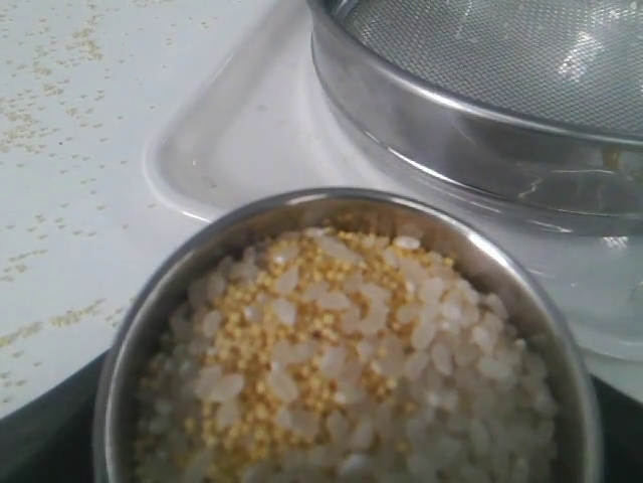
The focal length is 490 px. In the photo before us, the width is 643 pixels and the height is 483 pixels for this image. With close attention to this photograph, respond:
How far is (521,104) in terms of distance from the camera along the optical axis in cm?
21.9

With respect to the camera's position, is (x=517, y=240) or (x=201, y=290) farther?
(x=517, y=240)

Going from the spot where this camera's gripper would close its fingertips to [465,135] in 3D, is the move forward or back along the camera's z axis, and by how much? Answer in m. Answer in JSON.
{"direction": "forward", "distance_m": 0.027}

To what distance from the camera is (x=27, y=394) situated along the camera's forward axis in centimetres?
14.1

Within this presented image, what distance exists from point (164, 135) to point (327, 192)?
127mm

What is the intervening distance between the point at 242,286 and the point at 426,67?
17.4 cm

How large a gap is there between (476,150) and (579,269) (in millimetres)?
57

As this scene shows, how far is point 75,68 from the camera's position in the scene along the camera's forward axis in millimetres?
231

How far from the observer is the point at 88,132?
8.11 inches

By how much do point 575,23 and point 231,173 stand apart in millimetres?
190

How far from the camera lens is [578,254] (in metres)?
0.171

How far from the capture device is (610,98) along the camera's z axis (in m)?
0.222

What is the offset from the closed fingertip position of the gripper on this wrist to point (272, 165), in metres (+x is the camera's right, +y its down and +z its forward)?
(-0.021, -0.053, 0.078)

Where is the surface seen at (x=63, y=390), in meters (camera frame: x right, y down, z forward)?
(-0.037, 0.025, 0.073)

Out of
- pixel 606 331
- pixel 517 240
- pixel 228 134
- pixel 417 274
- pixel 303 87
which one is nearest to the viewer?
pixel 417 274

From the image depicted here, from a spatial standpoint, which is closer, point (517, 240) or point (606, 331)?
point (606, 331)

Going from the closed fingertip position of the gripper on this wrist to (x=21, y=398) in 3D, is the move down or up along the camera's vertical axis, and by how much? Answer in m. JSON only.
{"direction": "down", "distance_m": 0.019}

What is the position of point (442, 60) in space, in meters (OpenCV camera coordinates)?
(0.057, -0.074, 0.233)

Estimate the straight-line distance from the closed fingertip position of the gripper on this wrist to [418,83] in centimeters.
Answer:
8.1

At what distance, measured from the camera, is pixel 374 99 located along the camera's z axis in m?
0.164

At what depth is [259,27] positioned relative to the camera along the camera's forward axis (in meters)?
0.256

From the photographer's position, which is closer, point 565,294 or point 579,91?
point 565,294

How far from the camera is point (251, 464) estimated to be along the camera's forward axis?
63 mm

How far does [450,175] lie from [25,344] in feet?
0.469

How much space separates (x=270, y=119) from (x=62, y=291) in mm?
105

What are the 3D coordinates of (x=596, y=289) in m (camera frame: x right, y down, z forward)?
(0.090, 0.023, 0.162)

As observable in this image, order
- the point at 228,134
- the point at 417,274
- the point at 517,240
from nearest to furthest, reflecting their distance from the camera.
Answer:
the point at 417,274 < the point at 517,240 < the point at 228,134
